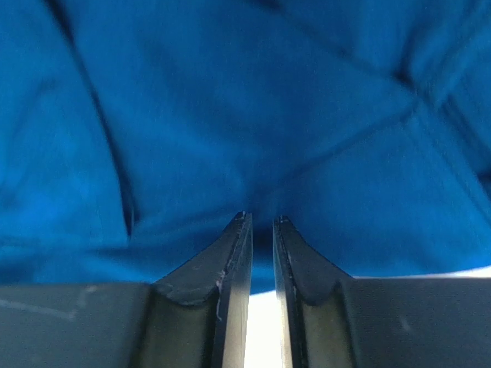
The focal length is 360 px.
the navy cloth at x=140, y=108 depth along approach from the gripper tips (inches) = 1
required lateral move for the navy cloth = left
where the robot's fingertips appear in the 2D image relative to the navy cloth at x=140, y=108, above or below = below
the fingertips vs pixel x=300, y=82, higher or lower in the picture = lower
